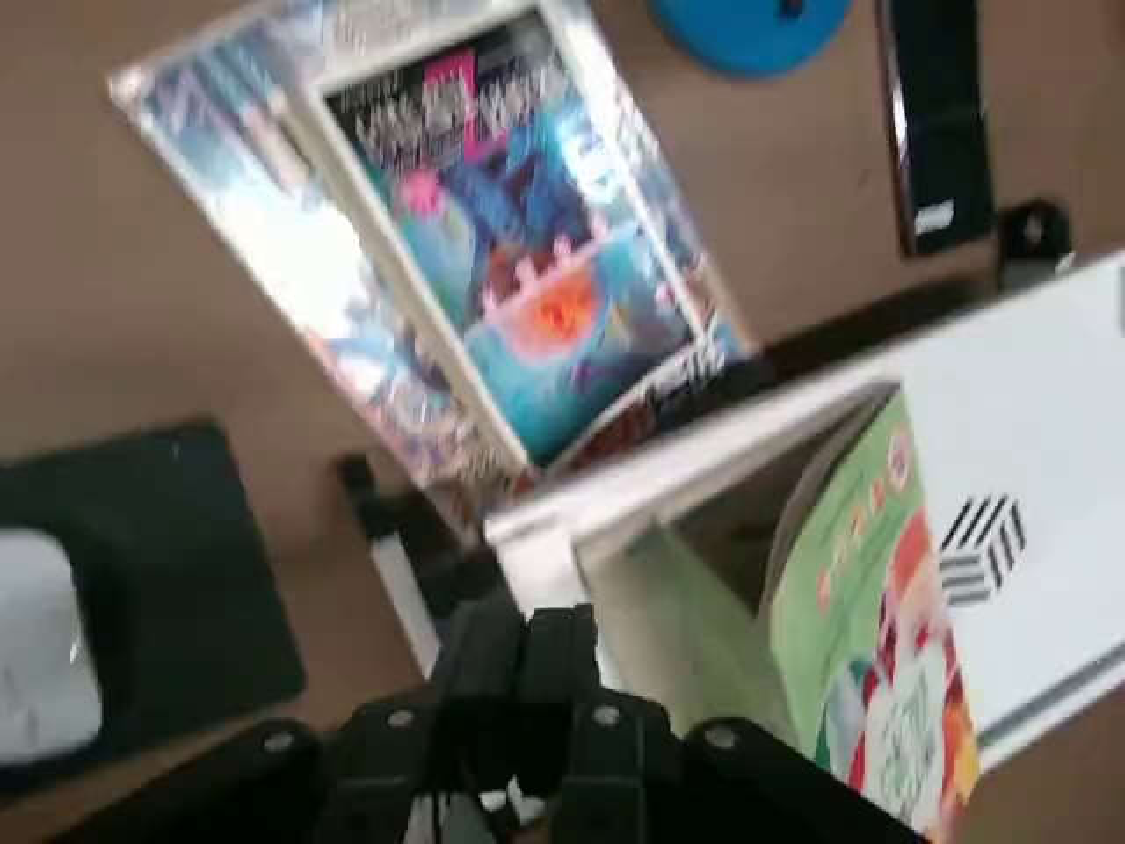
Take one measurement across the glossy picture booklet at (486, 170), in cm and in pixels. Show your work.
Real size ≈ 21.2 cm
Edge pixels: (292, 324), (614, 71)
Size in the image = sqrt((614 - 292)^2 + (324 - 71)^2) = 410 px
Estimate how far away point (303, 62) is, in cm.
30.6
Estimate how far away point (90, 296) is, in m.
0.304
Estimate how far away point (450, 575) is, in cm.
24.9
